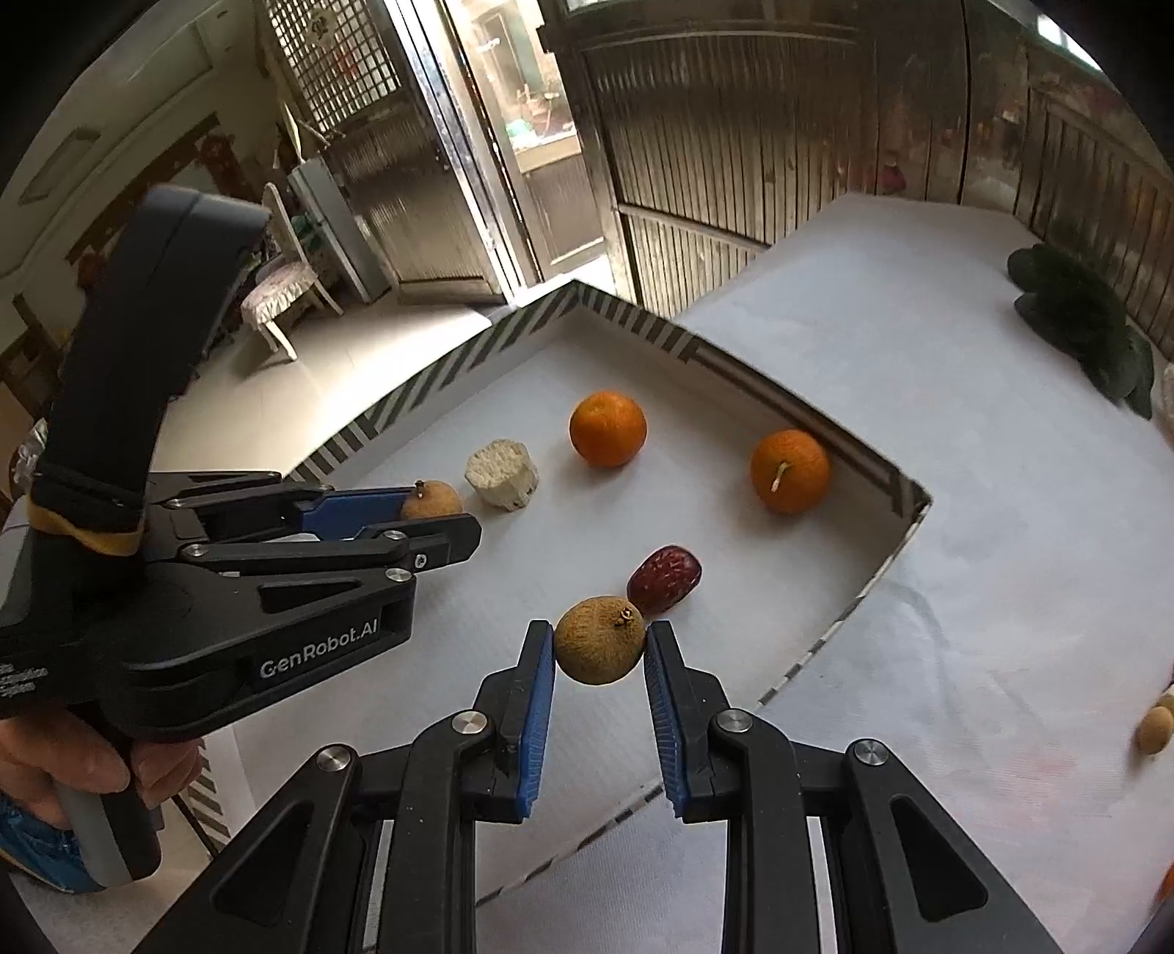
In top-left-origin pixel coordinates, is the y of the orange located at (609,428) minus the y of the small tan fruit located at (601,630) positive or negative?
Negative.
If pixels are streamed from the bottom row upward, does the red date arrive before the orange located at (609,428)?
Yes.
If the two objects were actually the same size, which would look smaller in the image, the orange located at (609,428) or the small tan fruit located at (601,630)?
The orange.
